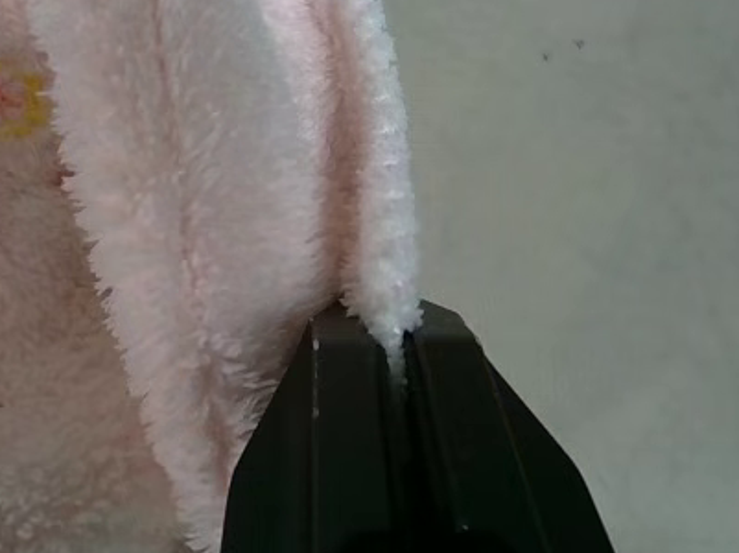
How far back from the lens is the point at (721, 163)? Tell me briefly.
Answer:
Maybe 11.5 cm.
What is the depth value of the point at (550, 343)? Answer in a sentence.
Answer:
The depth is 9.9 cm.
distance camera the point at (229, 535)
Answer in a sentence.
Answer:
The depth is 6.3 cm.
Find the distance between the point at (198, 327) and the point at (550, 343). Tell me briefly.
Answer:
approx 4.6 cm
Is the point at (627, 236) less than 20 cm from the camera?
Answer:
Yep
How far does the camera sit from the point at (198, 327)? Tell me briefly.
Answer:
Around 8.7 cm.
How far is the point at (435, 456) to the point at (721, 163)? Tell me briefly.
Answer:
~7.3 cm
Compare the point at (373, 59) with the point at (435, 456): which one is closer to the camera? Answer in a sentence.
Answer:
That's the point at (435, 456).
